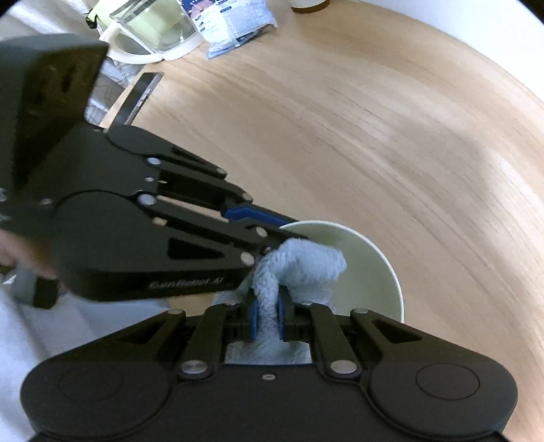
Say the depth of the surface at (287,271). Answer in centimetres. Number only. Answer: 12.0
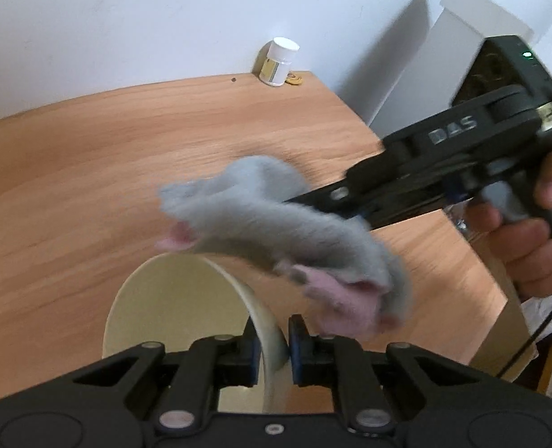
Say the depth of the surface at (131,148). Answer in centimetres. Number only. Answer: 37.7
